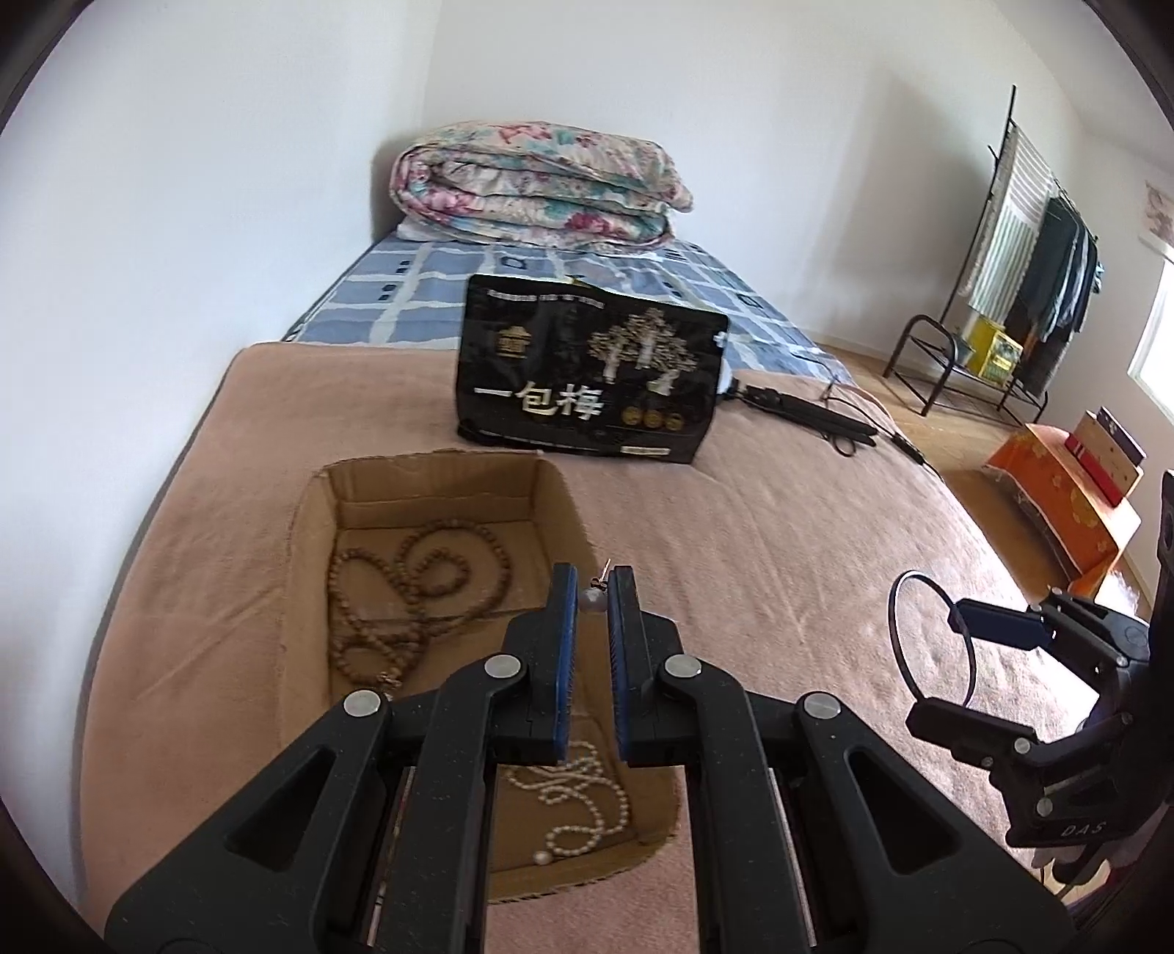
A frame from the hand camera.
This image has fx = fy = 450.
So how far away from us is the black snack bag in this picture? 382 mm
In the real world, how wide is the black snack bag? 146 mm
Check the length of the black snack bag. 231 mm
What is the true 3D distance from the black snack bag at (560,365) to the floral quilt at (523,183)? 796 mm
